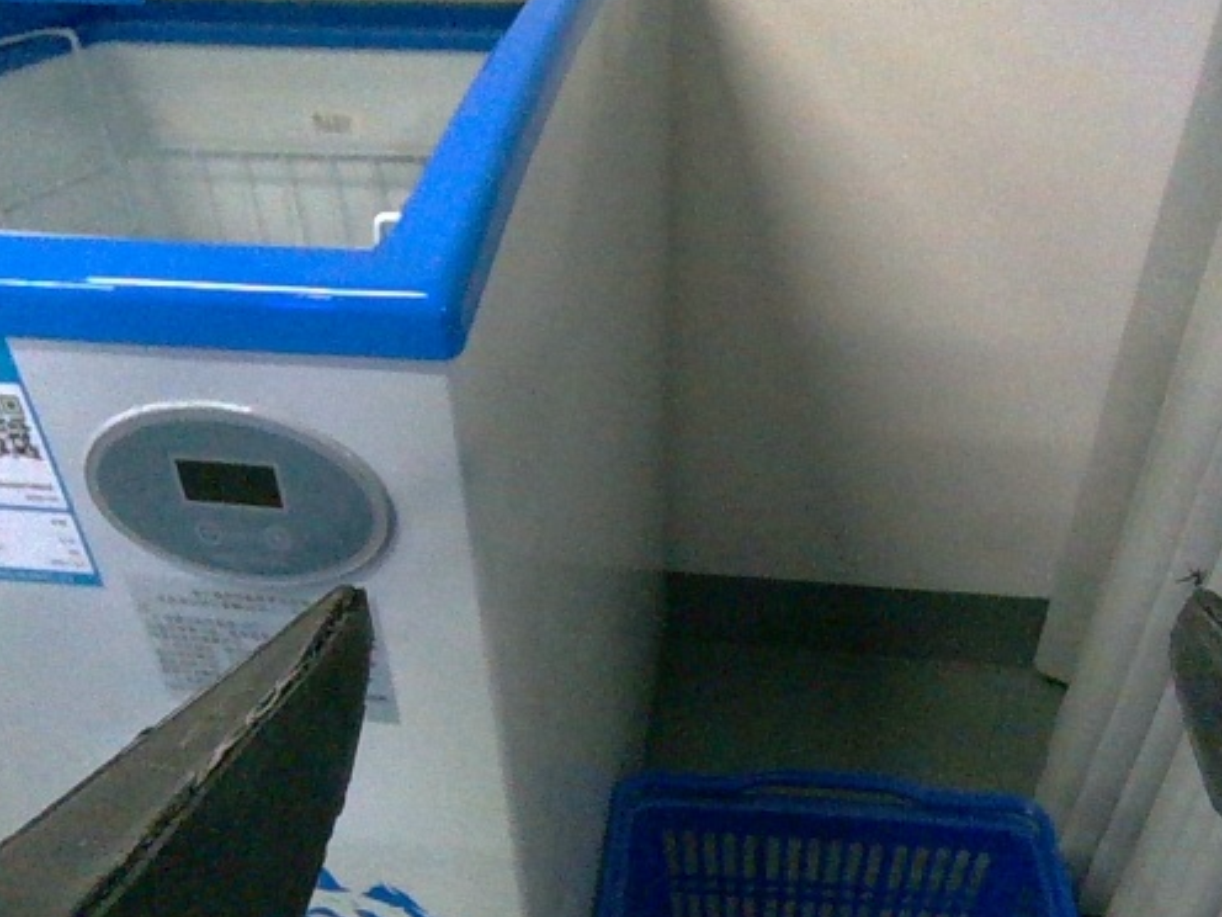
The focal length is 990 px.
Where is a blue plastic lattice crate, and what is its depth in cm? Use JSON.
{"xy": [831, 891], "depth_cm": 83.5}
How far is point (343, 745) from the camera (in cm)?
9.3
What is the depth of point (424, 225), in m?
0.342
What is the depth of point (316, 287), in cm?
32.0
